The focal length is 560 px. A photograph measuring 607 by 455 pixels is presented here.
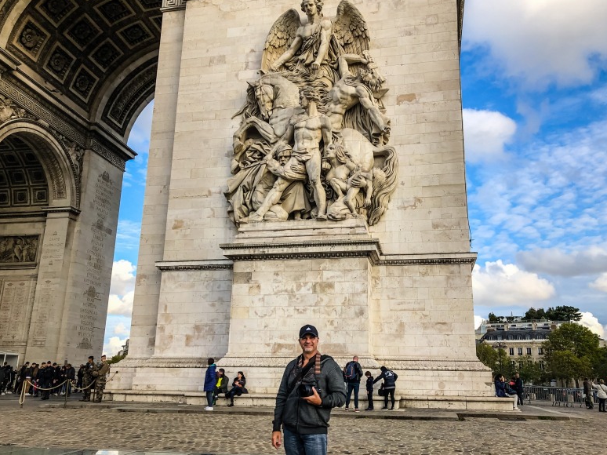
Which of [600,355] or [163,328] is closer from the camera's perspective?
[163,328]

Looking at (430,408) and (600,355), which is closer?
(430,408)

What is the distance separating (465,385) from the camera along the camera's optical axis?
14037mm

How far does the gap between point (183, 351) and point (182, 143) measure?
6676mm

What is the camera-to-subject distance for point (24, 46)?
2373 centimetres

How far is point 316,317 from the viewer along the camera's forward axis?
14464 millimetres

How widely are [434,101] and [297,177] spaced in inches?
187

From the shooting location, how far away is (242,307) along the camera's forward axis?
591 inches

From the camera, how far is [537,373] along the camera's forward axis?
2786 inches

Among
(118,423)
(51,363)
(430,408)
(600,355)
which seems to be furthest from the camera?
(600,355)

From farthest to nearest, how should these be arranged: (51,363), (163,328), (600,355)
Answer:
(600,355)
(51,363)
(163,328)

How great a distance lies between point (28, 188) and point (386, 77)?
18.3m

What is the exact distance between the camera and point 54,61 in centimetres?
2540

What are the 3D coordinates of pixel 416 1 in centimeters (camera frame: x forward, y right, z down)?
(1765, 357, -711)

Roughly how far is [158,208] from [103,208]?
10.6m

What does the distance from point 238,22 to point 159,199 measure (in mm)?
6581

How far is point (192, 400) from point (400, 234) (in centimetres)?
716

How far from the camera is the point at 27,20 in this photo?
2342cm

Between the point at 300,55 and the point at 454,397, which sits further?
the point at 300,55

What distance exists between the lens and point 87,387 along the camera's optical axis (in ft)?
53.6

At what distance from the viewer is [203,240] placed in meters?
17.0

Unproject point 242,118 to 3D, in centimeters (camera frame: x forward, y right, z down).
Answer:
(1778, -194, -348)

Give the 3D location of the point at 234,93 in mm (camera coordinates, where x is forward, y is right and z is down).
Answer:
(18281, -2273, -4378)
